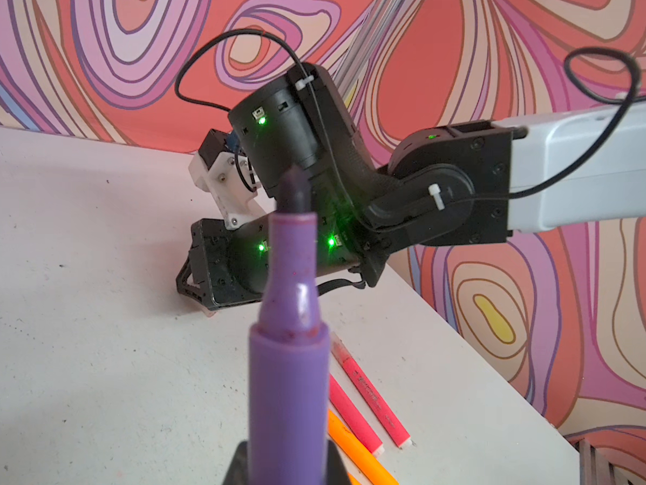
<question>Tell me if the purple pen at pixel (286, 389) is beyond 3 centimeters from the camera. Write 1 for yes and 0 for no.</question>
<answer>1</answer>
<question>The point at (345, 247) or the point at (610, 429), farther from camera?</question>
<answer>The point at (610, 429) is further away.</answer>
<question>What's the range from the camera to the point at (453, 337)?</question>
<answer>I'd estimate 64.3 centimeters.</answer>
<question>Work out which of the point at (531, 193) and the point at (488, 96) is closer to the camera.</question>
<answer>The point at (531, 193) is closest.</answer>
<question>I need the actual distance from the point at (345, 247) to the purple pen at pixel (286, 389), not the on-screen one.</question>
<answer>approx 18.2 centimeters</answer>
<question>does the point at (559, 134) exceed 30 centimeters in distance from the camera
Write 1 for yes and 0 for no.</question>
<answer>0</answer>
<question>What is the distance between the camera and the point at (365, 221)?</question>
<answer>Approximately 23.2 centimeters.</answer>
